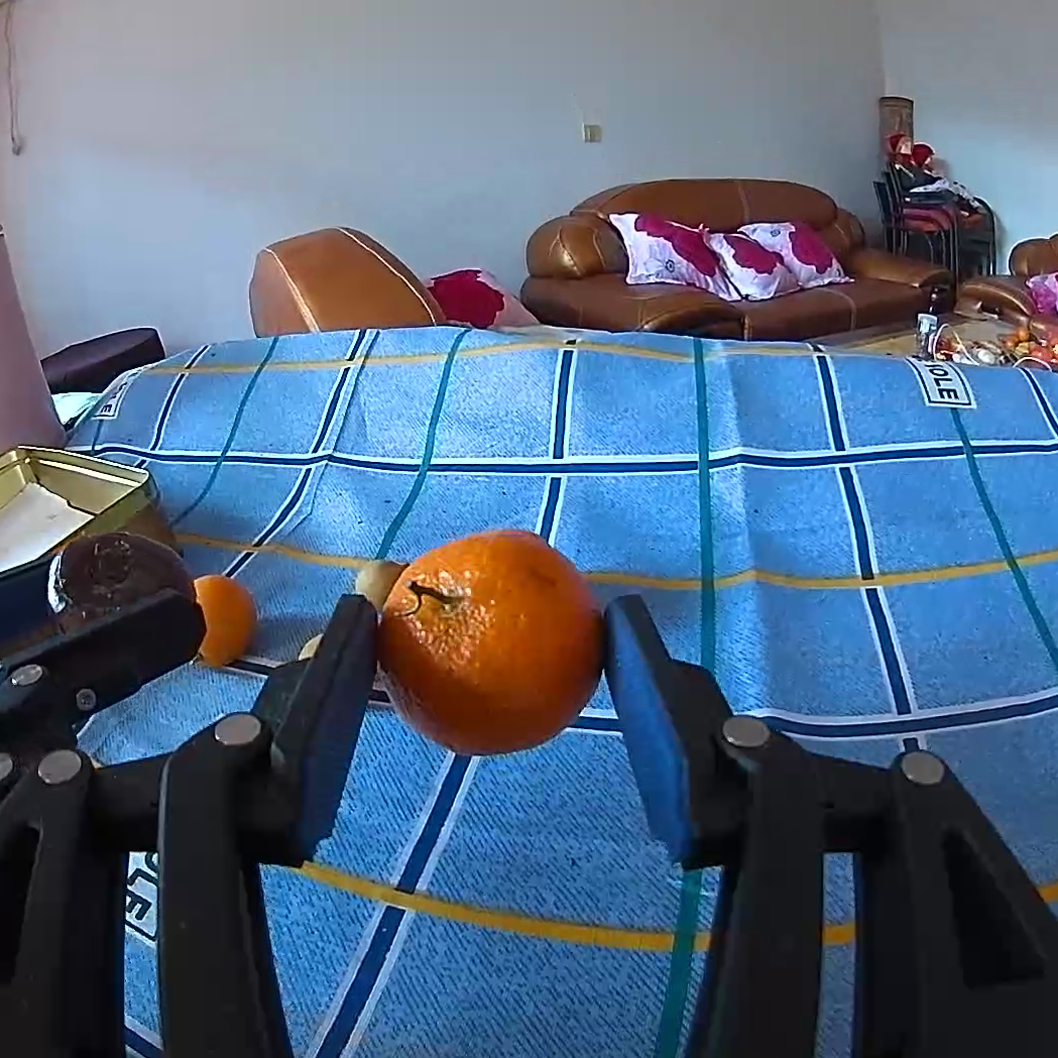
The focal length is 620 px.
**Estimate the orange near (492, 628)'s real width, not how big it looks in the image. In cm, please. Answer in JSON.**
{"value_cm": 4.2}

**What's the length of the vector from the cloth near (885, 569) to the orange near (492, 628) (cm)? Answer in JSON.**
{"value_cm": 21.7}

**Identify the one closer to the camera: the orange near (492, 628) or the cloth near (885, 569). Answer in JSON.**
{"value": "orange"}

